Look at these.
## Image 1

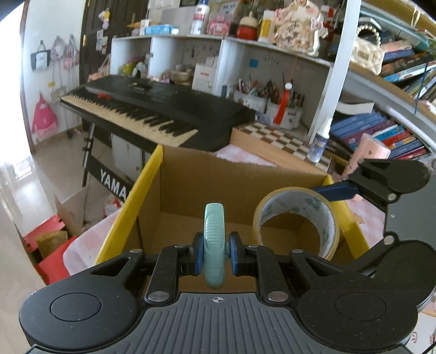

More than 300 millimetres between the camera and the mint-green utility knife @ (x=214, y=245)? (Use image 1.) No.
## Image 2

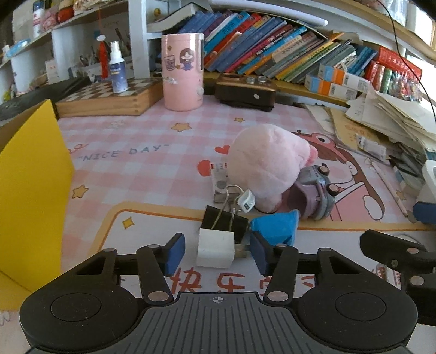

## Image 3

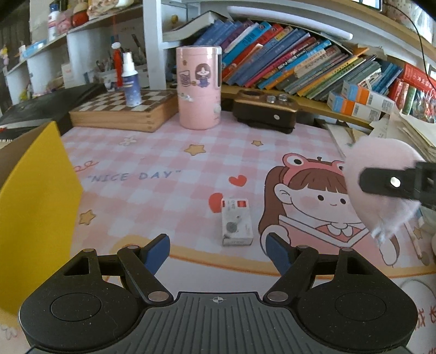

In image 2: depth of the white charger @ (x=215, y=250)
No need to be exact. 153 millimetres.
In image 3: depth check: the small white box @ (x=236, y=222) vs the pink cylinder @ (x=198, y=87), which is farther The pink cylinder.
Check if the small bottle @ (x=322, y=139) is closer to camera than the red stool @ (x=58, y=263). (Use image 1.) Yes.
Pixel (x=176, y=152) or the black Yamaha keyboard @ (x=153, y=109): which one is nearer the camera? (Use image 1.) Pixel (x=176, y=152).
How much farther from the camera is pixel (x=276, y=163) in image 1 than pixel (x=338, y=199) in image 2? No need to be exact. 267 millimetres.
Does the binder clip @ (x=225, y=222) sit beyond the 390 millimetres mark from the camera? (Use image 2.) No.
